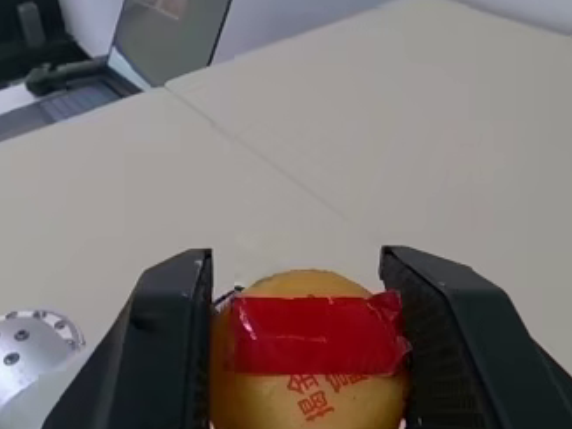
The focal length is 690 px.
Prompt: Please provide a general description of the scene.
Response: A gripper with black fingers is positioned around a rounded, yellowish-brown object that has reddish characters and a shiny red strip on it. Behind it is a pale, largely empty tabletop with a visible seam. A silvery, perforated item appears at the lower left, and dark equipment can be seen beyond the table at the upper left.

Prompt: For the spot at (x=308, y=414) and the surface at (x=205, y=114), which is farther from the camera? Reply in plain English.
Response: When the spot at (x=308, y=414) and the surface at (x=205, y=114) are compared by camera distance, the farther is the surface at (x=205, y=114).

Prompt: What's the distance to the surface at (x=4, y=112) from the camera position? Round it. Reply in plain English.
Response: The surface at (x=4, y=112) appears at a camera distance of 44 in.

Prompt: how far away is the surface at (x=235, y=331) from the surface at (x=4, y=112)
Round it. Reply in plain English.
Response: The actual distance between the surface at (x=4, y=112) and the surface at (x=235, y=331) is close to 45 in.

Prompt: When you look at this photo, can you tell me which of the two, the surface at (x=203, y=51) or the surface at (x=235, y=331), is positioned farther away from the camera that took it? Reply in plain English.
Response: Between the surface at (x=235, y=331) and the surface at (x=203, y=51), the one that lies farther from the camera is the surface at (x=203, y=51).

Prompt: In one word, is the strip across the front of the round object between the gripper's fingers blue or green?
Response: Red.

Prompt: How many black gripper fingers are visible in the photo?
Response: Two black fingers.

